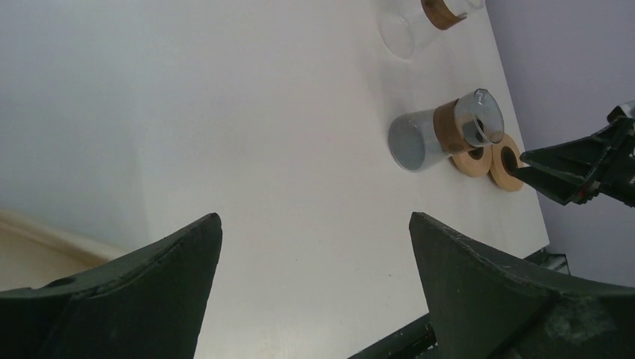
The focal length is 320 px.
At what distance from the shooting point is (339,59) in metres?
0.449

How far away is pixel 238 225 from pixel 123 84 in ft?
0.543

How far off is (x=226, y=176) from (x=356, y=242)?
0.181 meters

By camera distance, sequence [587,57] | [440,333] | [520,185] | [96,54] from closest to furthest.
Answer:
[440,333] → [96,54] → [520,185] → [587,57]

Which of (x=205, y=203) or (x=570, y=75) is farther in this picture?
(x=570, y=75)

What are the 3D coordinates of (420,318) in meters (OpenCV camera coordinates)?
(0.140, 0.191, 0.442)

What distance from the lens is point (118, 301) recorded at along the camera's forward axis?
0.073 m

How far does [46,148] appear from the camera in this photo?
0.804 ft

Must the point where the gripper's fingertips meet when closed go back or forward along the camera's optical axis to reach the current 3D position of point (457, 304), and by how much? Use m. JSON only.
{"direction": "back", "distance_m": 0.050}

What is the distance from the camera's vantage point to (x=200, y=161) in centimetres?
31.1

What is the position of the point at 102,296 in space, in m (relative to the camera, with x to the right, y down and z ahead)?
(-0.046, 0.024, 0.067)

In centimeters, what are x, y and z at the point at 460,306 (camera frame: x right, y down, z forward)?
(4.3, 3.8, 9.8)

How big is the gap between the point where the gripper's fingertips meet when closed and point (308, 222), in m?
0.221

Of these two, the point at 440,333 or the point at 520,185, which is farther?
the point at 520,185

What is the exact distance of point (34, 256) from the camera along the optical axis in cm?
22.9

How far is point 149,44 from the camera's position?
11.99 inches

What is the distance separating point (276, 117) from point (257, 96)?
0.031m

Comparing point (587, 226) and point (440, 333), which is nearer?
point (440, 333)

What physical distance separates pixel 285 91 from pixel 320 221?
0.160 meters

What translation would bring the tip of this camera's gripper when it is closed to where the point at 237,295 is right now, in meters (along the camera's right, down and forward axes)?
(-0.077, 0.092, 0.157)

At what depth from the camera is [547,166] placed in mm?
422

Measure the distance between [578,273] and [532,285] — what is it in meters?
0.890

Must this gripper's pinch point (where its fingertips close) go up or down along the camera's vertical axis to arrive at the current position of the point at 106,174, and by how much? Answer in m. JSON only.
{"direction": "up", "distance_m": 0.023}

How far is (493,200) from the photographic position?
61.5cm

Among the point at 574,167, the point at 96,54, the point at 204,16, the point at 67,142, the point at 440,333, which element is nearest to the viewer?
the point at 440,333

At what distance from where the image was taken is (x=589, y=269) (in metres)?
0.719

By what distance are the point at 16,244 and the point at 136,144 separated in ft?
0.357
